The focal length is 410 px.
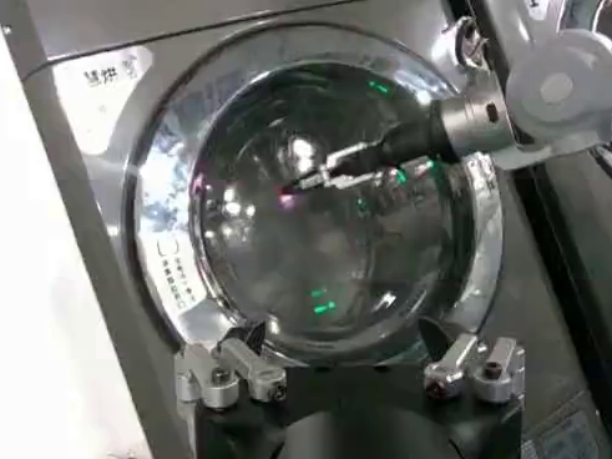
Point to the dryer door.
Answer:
(239,250)

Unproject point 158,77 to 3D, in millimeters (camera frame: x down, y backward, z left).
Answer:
(-113, -313, 109)

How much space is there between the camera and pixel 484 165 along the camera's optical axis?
0.405 meters

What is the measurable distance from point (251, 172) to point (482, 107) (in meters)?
0.187

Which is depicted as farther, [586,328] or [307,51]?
[586,328]

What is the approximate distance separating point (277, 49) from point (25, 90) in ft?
0.601

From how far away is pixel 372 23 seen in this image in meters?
0.396

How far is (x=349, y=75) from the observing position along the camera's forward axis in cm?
35.9

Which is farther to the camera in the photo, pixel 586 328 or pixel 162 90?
pixel 586 328

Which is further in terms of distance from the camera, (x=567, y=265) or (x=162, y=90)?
(x=567, y=265)

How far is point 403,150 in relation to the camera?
0.322 metres

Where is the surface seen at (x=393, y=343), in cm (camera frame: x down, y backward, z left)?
(9.8, -34.9, -7.5)

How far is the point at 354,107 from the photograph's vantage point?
14.59 inches

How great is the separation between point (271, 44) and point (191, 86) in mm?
75

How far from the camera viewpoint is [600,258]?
1.556 feet

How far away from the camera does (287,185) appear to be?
35.4 centimetres

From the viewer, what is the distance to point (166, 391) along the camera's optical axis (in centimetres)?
29.0

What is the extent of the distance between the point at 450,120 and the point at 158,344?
26.6 cm
